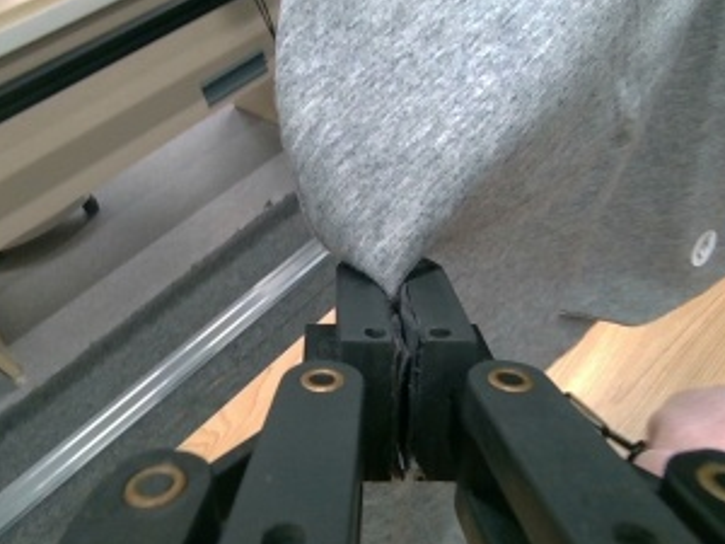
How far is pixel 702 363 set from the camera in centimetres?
41.6

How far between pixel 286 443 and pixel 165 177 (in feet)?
6.103

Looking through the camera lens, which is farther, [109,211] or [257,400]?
[109,211]

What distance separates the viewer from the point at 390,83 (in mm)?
95

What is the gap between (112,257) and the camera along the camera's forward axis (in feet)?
4.990

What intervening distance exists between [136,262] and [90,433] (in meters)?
0.531

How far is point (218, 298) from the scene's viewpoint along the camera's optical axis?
53.19 inches

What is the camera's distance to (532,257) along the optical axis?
15.7 centimetres

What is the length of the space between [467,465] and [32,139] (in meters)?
1.280

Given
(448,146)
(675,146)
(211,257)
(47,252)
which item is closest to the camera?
(448,146)

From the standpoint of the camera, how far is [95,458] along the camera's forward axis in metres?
1.115

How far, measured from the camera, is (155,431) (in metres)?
1.147

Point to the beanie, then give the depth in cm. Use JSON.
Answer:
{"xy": [530, 131], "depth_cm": 9.8}

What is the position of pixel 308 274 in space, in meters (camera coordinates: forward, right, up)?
(1.388, -0.147, -0.006)

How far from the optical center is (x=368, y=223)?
0.325ft

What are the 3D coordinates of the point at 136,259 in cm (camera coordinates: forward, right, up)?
(149.9, -66.4, 3.5)

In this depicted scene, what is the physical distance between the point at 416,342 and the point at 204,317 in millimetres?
1301

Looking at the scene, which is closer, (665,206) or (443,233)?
(443,233)
